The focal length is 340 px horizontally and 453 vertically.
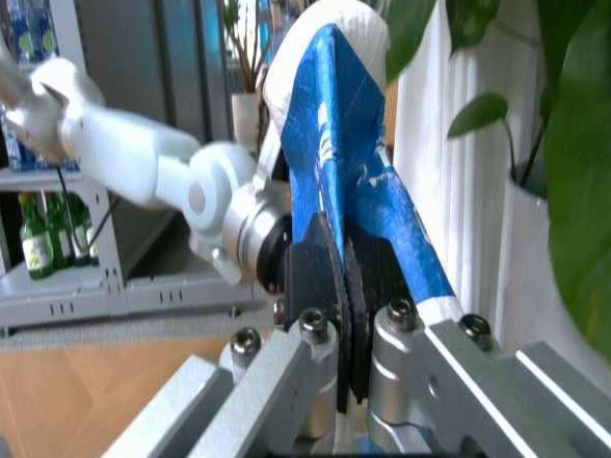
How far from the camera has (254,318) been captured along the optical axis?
1052 millimetres

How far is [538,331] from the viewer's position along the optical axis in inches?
13.42

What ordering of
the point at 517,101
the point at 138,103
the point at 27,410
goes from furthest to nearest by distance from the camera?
the point at 138,103 → the point at 27,410 → the point at 517,101

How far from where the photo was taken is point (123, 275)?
0.99m

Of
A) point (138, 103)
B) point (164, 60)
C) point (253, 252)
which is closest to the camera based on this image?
point (253, 252)

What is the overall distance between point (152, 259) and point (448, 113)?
3.354ft

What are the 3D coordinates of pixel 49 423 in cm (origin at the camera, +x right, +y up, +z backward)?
(-57.8, -32.9, -72.6)

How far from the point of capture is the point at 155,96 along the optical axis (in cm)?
139.3

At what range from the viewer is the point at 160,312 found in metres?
1.04

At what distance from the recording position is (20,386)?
0.82 m

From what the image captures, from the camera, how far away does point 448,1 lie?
1.809 feet

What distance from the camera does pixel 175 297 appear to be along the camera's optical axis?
3.363ft

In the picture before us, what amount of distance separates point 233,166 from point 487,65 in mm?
459

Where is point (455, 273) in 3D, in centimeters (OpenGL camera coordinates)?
(29.5, -6.6, -66.6)

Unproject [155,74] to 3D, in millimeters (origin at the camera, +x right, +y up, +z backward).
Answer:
(-643, 496, -1403)

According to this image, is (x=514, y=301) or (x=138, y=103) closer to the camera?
(x=514, y=301)

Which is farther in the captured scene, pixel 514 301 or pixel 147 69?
pixel 147 69

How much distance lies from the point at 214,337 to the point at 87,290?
1.360 feet

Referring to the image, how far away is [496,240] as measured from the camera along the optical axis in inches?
26.07

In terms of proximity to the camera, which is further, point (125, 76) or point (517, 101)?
point (125, 76)

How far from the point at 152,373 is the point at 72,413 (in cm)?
17.9

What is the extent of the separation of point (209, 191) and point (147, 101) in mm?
1140

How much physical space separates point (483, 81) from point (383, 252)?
1.857 feet
